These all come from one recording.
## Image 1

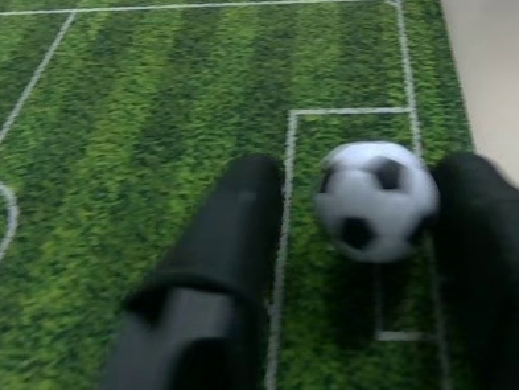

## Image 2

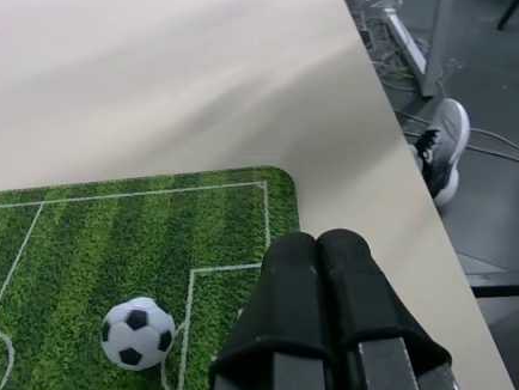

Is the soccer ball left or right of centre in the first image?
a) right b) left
a

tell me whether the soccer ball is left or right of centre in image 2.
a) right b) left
b

